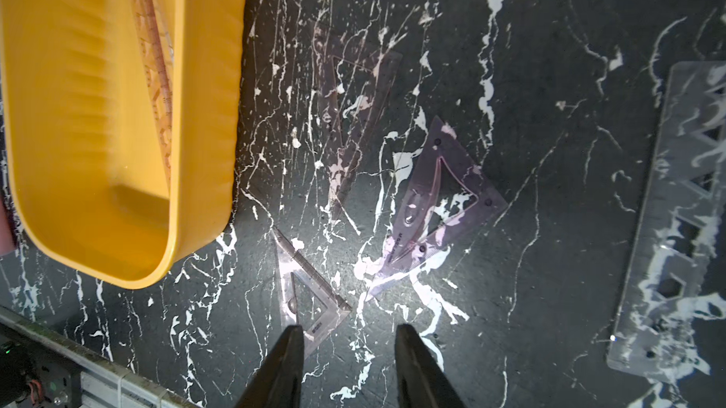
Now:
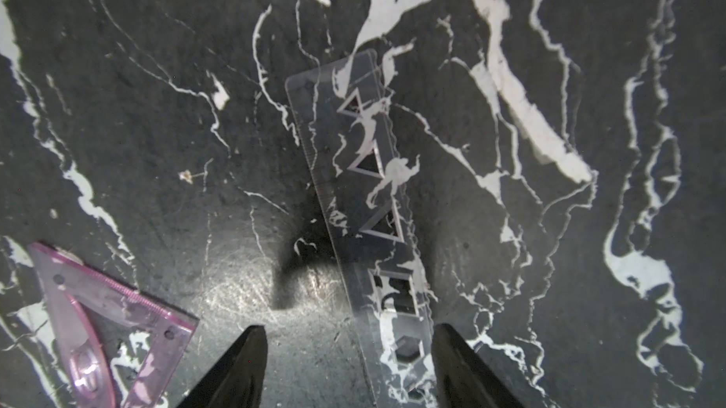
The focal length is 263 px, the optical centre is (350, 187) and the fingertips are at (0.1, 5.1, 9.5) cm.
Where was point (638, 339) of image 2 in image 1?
out of view
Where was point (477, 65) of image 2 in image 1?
out of view
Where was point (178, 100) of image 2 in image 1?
[584, 57]
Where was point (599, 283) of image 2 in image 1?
out of view
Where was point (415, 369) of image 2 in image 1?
[667, 305]
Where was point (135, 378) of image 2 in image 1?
[442, 224]
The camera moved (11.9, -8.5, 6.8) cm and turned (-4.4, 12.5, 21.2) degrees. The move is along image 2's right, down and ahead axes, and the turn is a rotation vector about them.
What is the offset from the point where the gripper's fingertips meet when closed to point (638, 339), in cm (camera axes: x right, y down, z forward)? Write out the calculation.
Same point in image 1: out of view, so can't triangulate
Estimated depth ≈ 10.9 cm
Right of the camera ≈ 12.0 cm
Down from the camera ≈ 5.9 cm
Offset = (right, down, depth) - fingertips = (12.0, 5.9, 10.9) - (0.1, 5.1, 9.5) = (11.9, 0.8, 1.4) cm
Would closing now pinch that exact spot? no
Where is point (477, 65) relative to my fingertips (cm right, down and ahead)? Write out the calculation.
Same point in image 1: out of view, so can't triangulate
Estimated depth ≈ 8.5 cm
Right of the camera ≈ 4.1 cm
Down from the camera ≈ -3.7 cm
Offset = (right, down, depth) - fingertips = (4.1, -3.7, 8.5) - (0.1, 5.1, 9.5) = (4.0, -8.8, -1.0) cm
Would closing now pinch that exact spot? no
